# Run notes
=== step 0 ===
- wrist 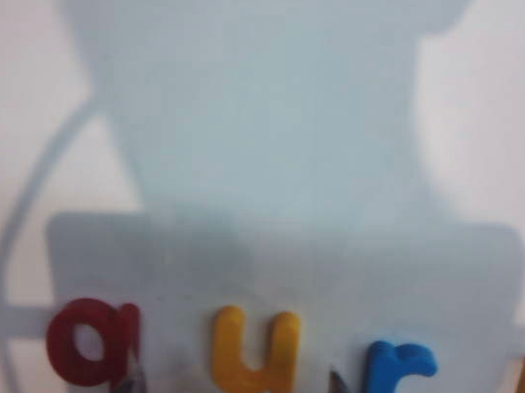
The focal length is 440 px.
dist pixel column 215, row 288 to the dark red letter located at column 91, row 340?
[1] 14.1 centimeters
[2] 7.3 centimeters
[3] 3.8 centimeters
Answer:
[3] 3.8 centimeters
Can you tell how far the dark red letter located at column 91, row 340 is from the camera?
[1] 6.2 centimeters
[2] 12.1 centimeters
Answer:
[2] 12.1 centimeters
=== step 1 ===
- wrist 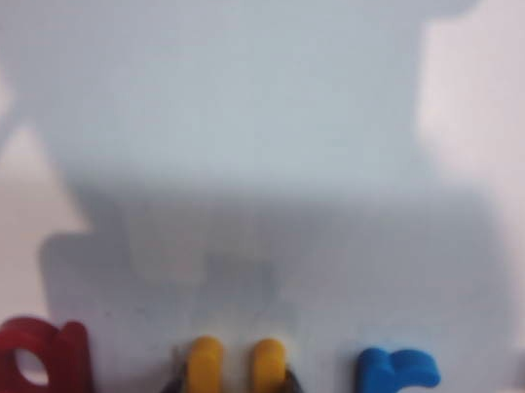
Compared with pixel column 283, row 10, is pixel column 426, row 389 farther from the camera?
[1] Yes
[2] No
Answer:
[1] Yes
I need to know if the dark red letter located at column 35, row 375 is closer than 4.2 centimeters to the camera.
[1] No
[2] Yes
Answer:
[1] No
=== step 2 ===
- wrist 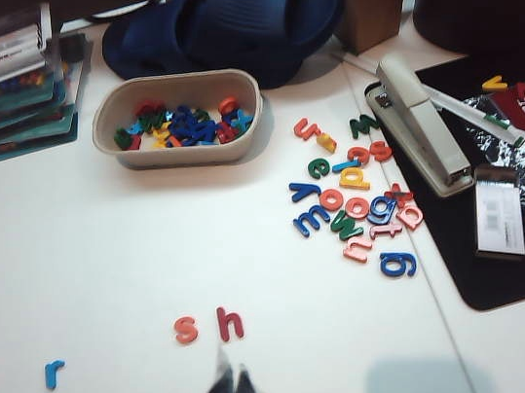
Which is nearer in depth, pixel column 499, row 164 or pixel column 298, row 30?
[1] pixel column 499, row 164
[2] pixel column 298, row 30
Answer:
[1] pixel column 499, row 164
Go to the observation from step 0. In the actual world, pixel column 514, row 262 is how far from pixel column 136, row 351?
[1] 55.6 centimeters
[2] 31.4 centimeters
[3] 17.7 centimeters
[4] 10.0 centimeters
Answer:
[4] 10.0 centimeters
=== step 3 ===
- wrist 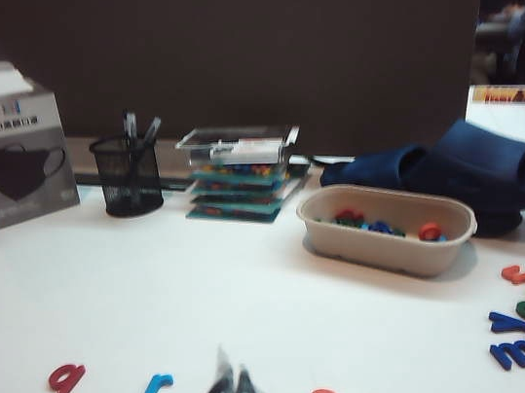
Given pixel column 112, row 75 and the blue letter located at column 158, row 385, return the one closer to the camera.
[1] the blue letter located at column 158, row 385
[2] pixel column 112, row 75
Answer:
[1] the blue letter located at column 158, row 385
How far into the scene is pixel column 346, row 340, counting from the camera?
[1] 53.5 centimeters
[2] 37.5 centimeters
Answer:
[2] 37.5 centimeters
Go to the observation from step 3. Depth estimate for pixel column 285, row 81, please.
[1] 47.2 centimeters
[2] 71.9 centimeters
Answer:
[2] 71.9 centimeters
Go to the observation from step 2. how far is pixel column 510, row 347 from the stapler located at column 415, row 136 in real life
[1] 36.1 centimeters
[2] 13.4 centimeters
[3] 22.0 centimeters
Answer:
[3] 22.0 centimeters
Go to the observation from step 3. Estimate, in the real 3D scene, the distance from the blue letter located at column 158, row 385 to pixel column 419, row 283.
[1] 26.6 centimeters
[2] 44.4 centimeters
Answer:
[1] 26.6 centimeters
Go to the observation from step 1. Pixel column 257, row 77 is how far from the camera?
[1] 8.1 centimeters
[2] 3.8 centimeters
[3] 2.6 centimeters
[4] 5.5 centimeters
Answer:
[1] 8.1 centimeters
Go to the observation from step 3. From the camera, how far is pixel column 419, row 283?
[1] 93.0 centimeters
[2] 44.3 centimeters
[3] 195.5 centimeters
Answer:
[2] 44.3 centimeters
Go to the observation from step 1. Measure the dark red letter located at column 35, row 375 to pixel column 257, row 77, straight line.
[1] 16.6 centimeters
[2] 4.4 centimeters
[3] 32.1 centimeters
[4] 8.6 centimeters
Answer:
[4] 8.6 centimeters
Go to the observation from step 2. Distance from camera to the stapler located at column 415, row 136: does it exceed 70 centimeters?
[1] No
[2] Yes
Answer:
[1] No
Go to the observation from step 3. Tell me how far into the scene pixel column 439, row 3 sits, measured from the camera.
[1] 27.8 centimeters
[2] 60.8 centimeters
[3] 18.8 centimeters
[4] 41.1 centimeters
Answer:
[2] 60.8 centimeters
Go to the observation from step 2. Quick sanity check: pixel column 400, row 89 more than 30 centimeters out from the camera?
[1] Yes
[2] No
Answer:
[1] Yes
